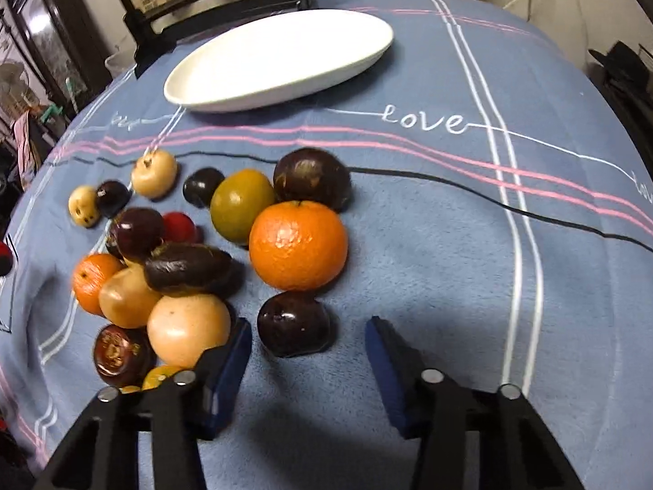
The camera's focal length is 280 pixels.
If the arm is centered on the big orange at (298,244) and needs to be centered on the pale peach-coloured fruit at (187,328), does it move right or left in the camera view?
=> left
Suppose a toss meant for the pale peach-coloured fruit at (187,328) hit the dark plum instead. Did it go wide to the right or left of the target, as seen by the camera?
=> right
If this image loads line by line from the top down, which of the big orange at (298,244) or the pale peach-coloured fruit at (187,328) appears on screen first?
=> the big orange
